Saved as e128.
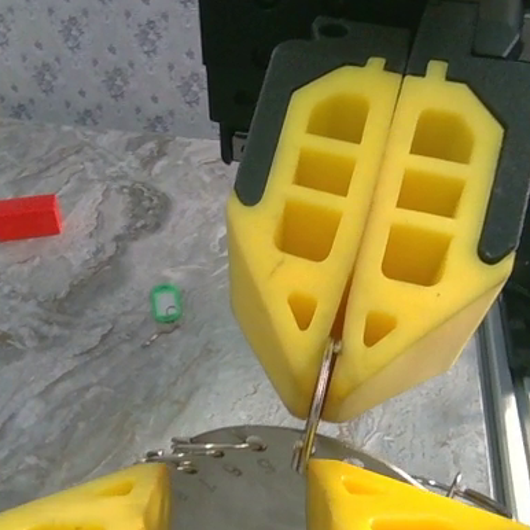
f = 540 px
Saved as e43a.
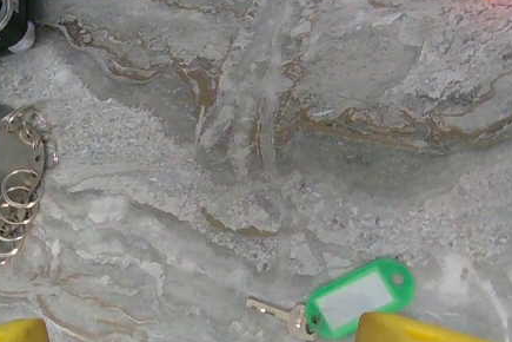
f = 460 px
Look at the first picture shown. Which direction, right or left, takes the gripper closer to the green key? left
